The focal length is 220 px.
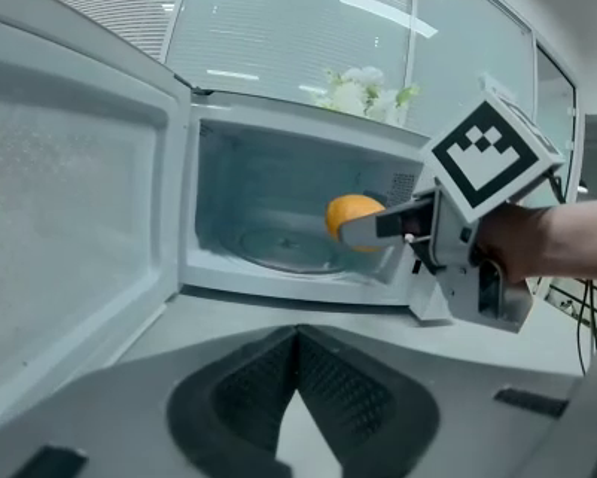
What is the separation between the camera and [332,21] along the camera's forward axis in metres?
0.709

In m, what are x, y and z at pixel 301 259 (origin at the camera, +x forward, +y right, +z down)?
(0.342, 0.005, 0.032)

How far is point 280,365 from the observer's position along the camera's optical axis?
9.4 cm

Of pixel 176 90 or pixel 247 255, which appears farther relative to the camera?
pixel 247 255

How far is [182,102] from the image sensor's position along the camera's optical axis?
178 mm

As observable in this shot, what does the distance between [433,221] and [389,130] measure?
15.0cm

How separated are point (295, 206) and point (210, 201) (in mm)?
212

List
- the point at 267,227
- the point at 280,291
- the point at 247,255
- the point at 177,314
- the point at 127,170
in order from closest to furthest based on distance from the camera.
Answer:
the point at 127,170, the point at 177,314, the point at 280,291, the point at 247,255, the point at 267,227

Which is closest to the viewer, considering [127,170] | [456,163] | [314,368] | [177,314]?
[314,368]

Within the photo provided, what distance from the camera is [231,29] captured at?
26.58 inches

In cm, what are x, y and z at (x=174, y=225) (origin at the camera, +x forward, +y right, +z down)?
(22.6, -13.5, -1.3)

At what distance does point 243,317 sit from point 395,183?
0.288 meters

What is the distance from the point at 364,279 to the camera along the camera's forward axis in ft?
1.052

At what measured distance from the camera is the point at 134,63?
4.18 inches

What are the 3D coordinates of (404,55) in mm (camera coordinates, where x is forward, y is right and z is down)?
(791, 499, -836)

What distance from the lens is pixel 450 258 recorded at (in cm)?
14.0

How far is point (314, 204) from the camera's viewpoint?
1.757ft

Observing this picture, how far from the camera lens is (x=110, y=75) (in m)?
0.092

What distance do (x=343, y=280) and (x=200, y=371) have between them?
0.259m

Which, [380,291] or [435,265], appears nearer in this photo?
[435,265]

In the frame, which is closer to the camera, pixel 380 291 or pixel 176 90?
pixel 176 90

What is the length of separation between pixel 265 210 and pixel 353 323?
1.076 ft

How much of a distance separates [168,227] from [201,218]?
0.113 meters
